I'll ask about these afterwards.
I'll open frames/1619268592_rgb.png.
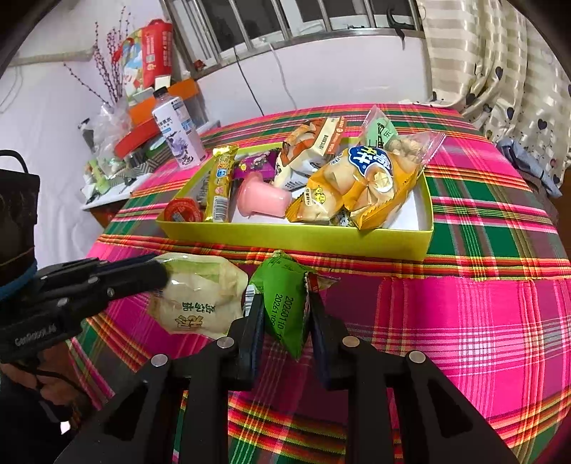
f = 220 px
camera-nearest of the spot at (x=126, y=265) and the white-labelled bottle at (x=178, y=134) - the spot at (x=126, y=265)
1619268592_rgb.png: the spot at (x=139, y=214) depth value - 13 inches
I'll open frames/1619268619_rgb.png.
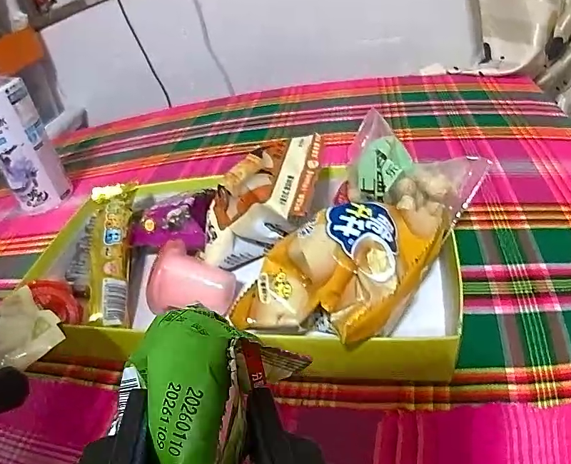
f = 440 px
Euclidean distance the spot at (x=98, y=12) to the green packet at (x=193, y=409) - 34 inches
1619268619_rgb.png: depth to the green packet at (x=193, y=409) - 4 inches
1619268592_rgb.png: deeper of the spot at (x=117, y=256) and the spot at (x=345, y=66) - the spot at (x=345, y=66)
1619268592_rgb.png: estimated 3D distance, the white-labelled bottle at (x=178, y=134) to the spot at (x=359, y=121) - 14 inches
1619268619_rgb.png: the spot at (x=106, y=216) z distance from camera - 11 inches
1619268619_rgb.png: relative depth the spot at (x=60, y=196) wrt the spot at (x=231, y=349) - 13 inches
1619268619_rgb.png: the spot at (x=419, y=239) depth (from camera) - 8 inches
